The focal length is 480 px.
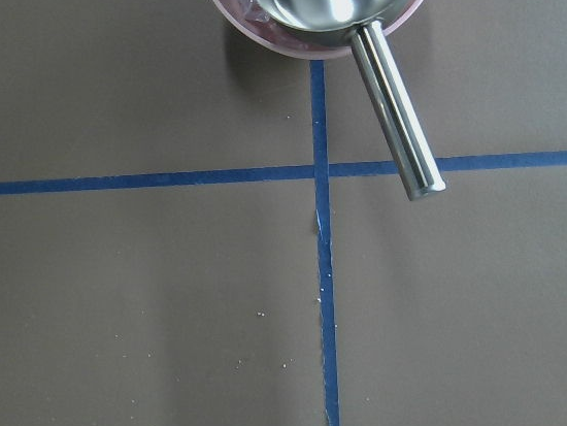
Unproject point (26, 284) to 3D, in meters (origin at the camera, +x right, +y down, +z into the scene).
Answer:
(-0.202, 0.056, 0.375)

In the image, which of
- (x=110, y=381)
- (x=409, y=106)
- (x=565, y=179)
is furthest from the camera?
(x=110, y=381)

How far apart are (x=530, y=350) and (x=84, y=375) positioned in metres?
0.334

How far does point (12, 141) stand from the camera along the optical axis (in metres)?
0.371

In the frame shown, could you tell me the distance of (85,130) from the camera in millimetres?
366

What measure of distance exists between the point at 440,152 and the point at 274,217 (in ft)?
0.423

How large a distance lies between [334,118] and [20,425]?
344 millimetres

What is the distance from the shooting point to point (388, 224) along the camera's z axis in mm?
348

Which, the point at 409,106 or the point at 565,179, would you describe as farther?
the point at 565,179

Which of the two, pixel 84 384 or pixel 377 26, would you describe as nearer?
pixel 377 26

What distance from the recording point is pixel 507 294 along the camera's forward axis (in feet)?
1.122

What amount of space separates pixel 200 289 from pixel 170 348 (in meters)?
0.051

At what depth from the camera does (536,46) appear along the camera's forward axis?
333mm

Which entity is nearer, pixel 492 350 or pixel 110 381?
pixel 492 350

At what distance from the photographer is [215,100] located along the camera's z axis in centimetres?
35.6

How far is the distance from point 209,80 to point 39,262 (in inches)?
7.65

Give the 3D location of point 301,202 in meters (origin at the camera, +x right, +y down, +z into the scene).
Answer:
(0.013, -0.008, 0.353)

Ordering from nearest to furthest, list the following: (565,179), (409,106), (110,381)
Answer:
(409,106)
(565,179)
(110,381)

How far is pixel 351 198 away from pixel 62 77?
0.241 metres

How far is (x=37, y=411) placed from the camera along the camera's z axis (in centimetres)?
37.8

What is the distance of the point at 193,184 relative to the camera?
14.16 inches

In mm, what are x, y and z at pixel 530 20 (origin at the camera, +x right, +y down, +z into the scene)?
(174, -136, 333)

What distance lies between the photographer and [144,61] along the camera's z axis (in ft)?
1.179
